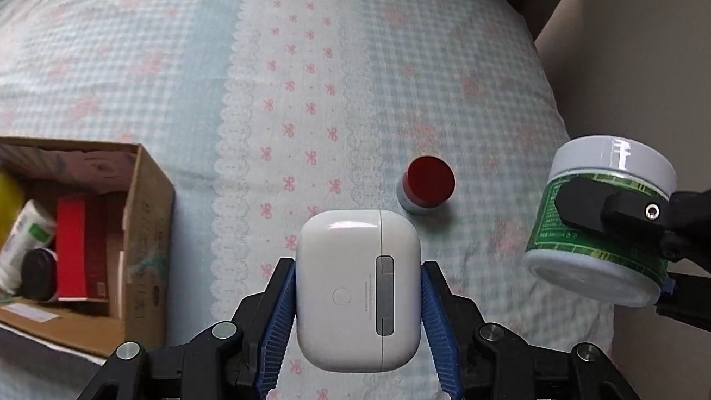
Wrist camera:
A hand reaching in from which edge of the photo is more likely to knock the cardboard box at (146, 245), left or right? left
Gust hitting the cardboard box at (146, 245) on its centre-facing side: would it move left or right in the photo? left
